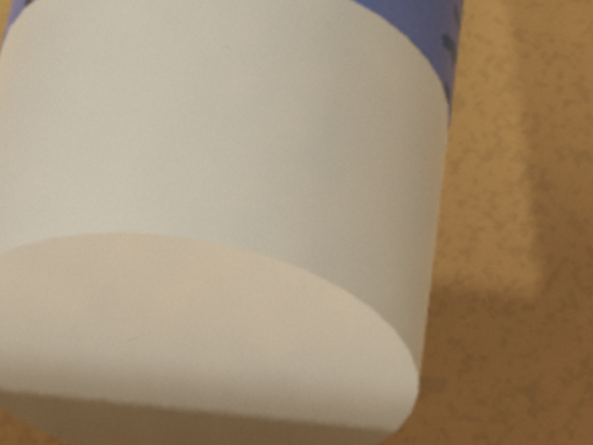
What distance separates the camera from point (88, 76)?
32.2cm

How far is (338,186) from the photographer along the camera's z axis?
0.317m

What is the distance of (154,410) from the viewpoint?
1.125 feet

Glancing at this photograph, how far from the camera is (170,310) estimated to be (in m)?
0.320

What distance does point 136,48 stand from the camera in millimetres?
321

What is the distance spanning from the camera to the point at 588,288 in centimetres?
42.6
